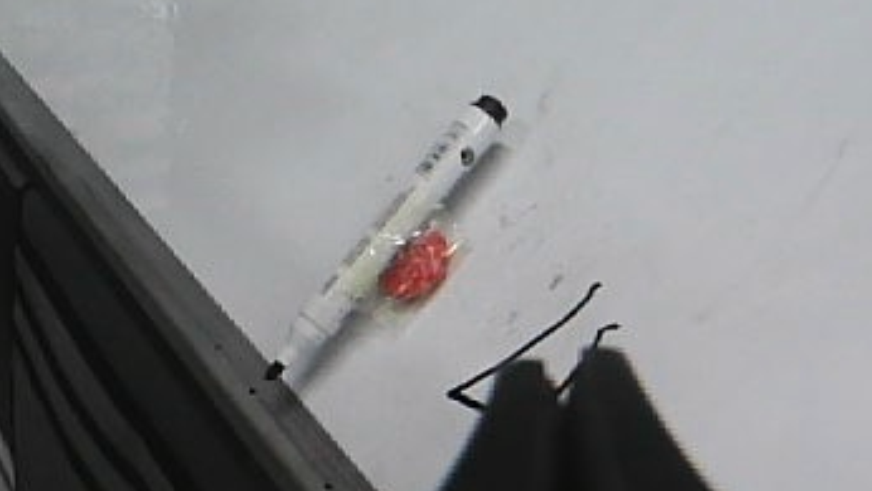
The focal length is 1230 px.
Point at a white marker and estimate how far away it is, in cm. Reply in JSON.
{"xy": [475, 132], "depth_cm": 45.3}
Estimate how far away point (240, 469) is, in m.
0.493
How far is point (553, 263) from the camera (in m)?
0.429
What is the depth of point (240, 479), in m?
0.494
